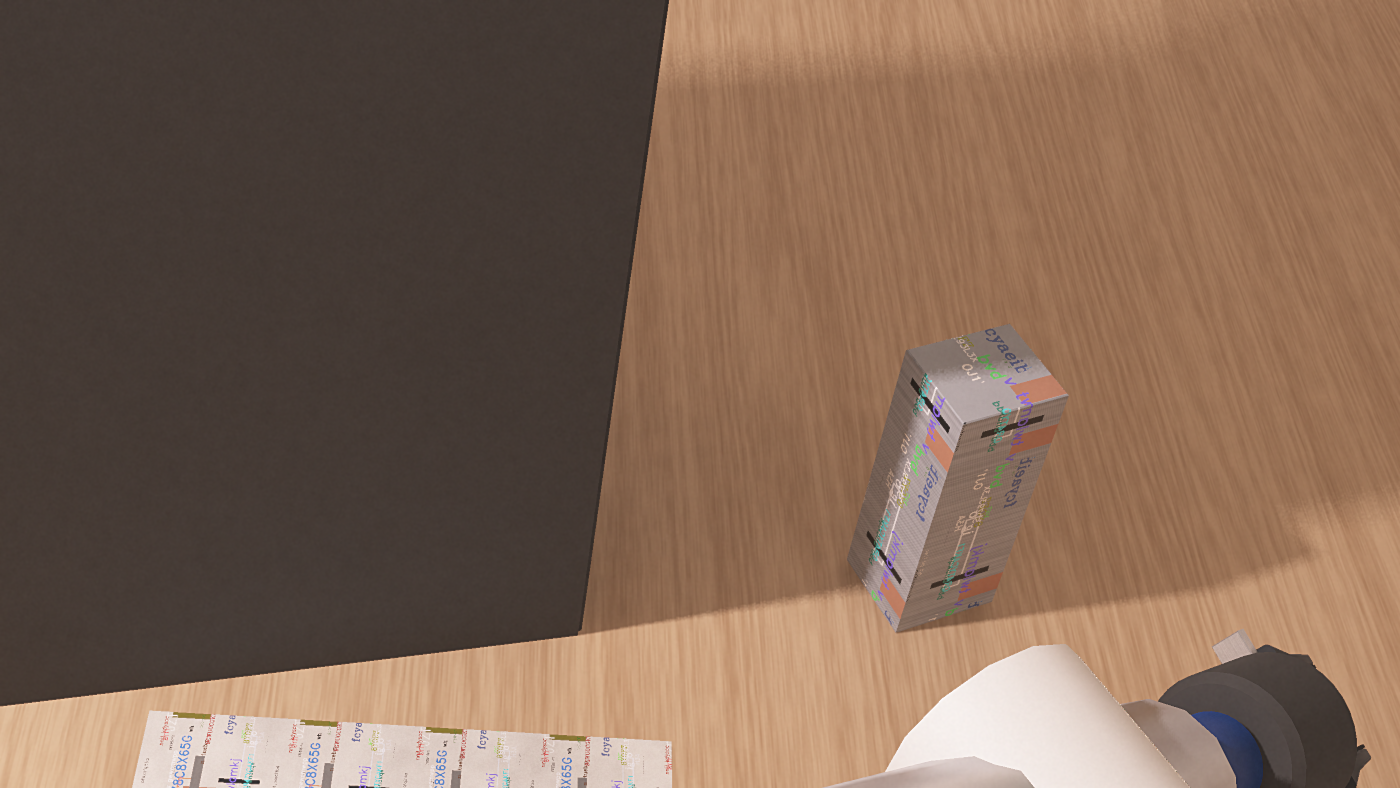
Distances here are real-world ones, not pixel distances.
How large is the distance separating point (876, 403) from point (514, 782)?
40.5 centimetres

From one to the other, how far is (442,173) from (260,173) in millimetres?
82

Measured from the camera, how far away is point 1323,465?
135.1 cm

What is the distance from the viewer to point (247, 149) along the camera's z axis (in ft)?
2.77

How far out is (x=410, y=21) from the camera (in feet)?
2.68

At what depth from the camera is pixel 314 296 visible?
0.91 metres

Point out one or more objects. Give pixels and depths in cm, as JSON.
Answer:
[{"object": "box", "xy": [954, 474], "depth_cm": 109.3}]

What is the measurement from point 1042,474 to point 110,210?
69.0cm

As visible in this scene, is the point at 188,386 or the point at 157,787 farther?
the point at 157,787

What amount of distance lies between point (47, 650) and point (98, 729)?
56 mm

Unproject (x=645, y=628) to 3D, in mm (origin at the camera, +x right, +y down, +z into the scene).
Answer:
(-33, 143, 1168)

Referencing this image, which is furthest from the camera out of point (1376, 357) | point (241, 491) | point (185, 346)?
point (1376, 357)

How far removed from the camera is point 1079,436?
1339mm

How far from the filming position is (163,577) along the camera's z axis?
40.46 inches

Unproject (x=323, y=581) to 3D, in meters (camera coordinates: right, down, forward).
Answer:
(-0.209, 0.104, 1.063)

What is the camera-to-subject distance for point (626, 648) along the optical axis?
45.50 inches

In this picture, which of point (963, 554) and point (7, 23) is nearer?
point (7, 23)

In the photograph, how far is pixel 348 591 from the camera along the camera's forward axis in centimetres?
107.5
